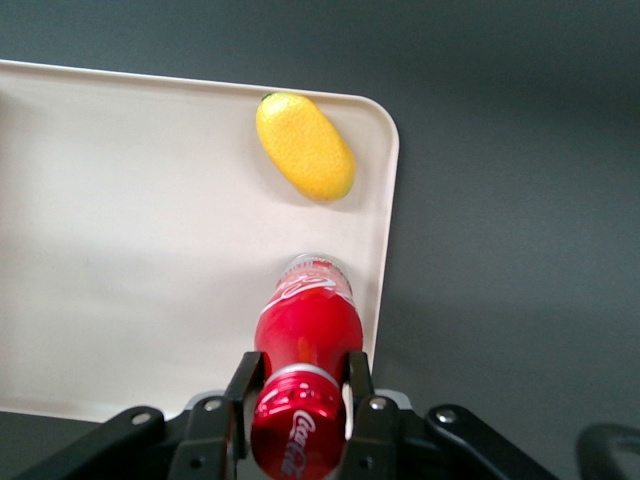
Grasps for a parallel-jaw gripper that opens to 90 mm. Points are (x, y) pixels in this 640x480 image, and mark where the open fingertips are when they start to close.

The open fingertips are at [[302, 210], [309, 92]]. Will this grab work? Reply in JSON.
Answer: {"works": true}

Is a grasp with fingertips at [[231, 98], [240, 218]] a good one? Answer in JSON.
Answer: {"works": false, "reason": "misses"}

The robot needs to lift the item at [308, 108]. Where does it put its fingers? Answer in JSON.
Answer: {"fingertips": [[270, 182], [343, 122]]}

